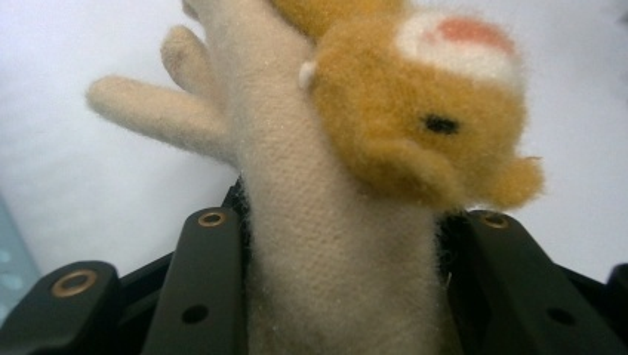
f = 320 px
Input: please estimate depth for the spot at pixel column 572, row 53
Output: ~24cm
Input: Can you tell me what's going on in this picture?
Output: A fuzzy beige knitted item with finger-like parts, and a golden-brown toy animal head resting against it, sits between the black jaws of a gripper. The background is a plain whitish surface, with a bit of something pale blue at the left edge.
Input: Less than 14cm from the camera: is that where the glove seen at column 333, row 222 is? Yes or no?
Output: Yes
Input: please estimate depth for the spot at pixel column 141, row 59
Output: ~22cm
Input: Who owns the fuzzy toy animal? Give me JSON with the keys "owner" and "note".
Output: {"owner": null, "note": "The photo can't show who owns it."}
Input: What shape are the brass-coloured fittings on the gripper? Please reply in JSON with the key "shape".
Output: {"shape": "round rings"}
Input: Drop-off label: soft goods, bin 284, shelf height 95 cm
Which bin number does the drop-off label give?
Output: Bin 284
